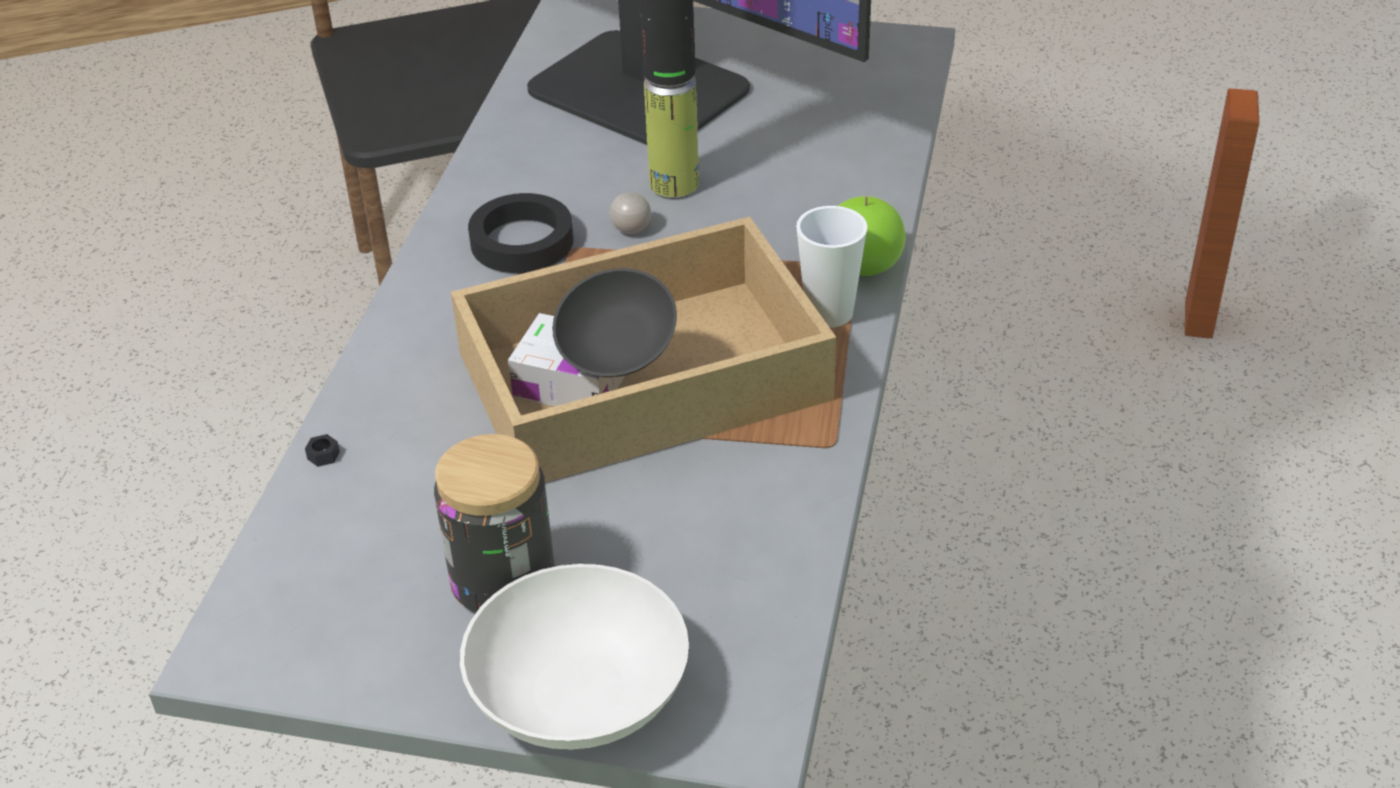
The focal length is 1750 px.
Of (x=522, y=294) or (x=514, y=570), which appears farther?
(x=522, y=294)

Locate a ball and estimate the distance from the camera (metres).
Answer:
(630,213), 1.781 metres

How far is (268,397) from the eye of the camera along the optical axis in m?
2.99

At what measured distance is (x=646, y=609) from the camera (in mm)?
1380

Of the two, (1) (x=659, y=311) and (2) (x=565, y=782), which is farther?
(2) (x=565, y=782)

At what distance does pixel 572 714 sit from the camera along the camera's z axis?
4.394ft

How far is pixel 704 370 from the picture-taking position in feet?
5.01

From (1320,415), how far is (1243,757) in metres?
0.74

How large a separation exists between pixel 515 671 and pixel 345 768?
1134 millimetres

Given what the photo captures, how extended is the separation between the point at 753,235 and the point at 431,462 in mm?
378

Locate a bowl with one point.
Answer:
(574,655)

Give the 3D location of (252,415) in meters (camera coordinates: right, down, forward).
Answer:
(-0.757, 0.036, 2.960)

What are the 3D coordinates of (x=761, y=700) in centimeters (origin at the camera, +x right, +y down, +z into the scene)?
(4.7, 23.7, 135.0)

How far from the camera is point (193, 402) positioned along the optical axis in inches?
117.68

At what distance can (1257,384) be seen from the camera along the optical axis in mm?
2953

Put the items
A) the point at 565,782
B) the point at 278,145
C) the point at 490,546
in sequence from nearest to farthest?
1. the point at 490,546
2. the point at 565,782
3. the point at 278,145

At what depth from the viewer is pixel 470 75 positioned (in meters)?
2.89

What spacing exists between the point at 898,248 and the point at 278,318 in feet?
5.68

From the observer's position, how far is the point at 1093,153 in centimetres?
348.6
